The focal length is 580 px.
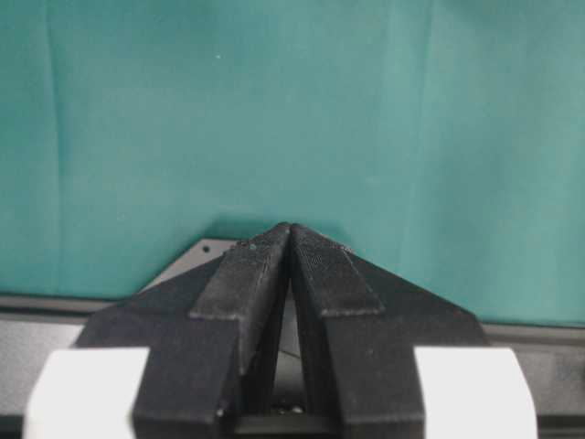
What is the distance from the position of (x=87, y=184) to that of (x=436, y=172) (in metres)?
0.236

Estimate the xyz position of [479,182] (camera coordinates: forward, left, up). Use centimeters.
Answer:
(39.5, -13.4, 2.3)

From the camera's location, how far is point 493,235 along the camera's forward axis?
0.406 metres

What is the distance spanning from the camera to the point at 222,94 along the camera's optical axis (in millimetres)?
377

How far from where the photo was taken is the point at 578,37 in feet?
1.210

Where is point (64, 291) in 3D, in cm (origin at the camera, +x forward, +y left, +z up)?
(41.5, 15.6, -5.4)

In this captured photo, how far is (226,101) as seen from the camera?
14.89 inches

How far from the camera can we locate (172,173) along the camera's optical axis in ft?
1.283

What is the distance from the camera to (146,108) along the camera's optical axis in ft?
1.242

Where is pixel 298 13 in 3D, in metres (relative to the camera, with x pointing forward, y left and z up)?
(0.363, -0.010, 0.127)

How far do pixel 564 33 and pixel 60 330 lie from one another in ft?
1.312

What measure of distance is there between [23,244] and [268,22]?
0.741 ft

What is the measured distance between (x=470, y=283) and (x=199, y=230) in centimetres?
19.6

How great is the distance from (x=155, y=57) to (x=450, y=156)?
204 millimetres

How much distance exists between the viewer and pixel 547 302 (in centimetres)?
42.1

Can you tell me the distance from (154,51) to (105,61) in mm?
32

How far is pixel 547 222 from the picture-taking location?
1.327ft

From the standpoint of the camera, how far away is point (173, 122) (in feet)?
1.251
